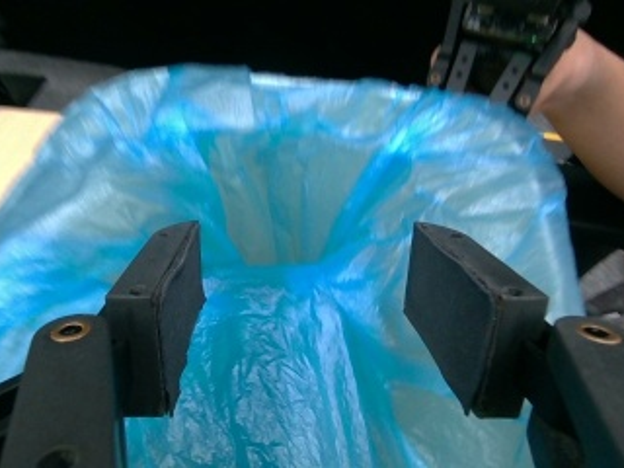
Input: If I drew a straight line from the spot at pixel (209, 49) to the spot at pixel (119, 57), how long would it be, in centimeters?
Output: ~35.3 centimeters
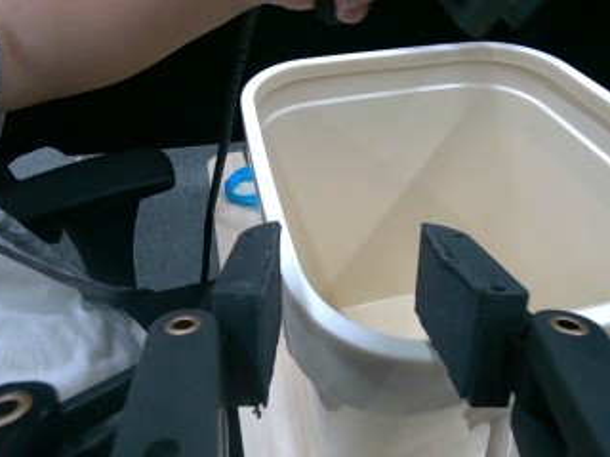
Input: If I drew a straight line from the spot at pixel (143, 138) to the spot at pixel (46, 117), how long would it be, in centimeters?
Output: ~29.5 centimeters
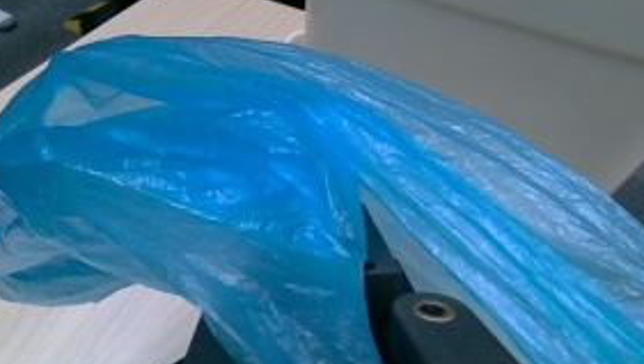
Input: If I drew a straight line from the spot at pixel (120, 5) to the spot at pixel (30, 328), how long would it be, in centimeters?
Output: ~167.5 centimeters
